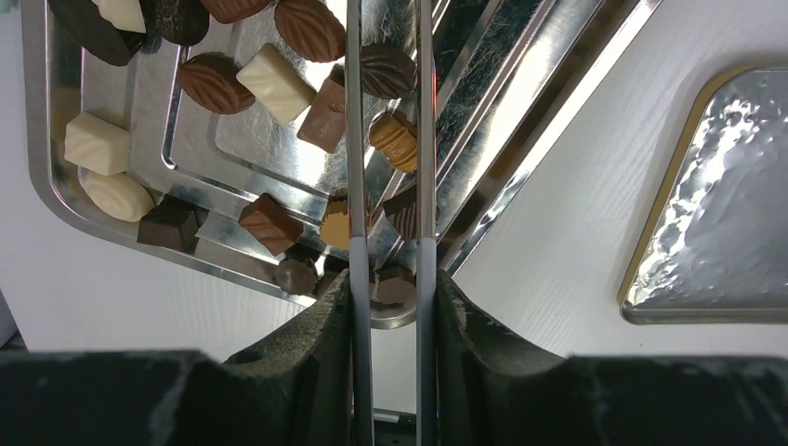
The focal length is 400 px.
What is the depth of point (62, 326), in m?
0.324
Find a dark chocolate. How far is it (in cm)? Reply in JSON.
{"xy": [387, 64], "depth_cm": 18.9}
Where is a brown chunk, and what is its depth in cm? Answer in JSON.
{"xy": [274, 228], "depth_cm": 24.2}
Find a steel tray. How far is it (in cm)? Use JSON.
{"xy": [526, 51], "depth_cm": 19.9}
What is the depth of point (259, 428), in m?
0.047
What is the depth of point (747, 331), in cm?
31.4
